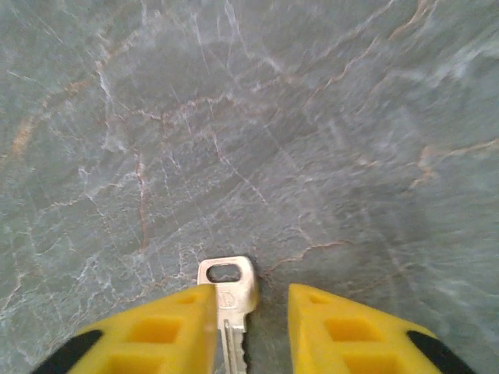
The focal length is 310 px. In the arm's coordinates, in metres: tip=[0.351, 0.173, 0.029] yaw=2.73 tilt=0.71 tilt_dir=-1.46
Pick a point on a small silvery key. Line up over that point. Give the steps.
Small silvery key: pixel (228, 292)
Where the gripper would land: (268, 291)
Offset right in the picture ≈ -0.014 m
Offset up in the picture ≈ -0.002 m
Picture right, in the arm's axes = (cos(yaw), sin(yaw)) = (cos(2.73), sin(2.73)) = (-0.916, 0.400)
Picture up, in the arm's axes = (-sin(yaw), cos(yaw)) = (-0.400, -0.916)
Move = offset right × picture right + offset up × picture up = -0.014 × (-0.916, 0.400) + (-0.002) × (-0.400, -0.916) = (0.014, -0.004) m
Goal = tip + move = (0.351, 0.173) + (0.014, -0.004) = (0.365, 0.169) m
Length of the move = √(0.014² + (-0.004)²) = 0.015 m
Lined up before moving (within 0.02 m)? 0.015 < 0.02, so yes
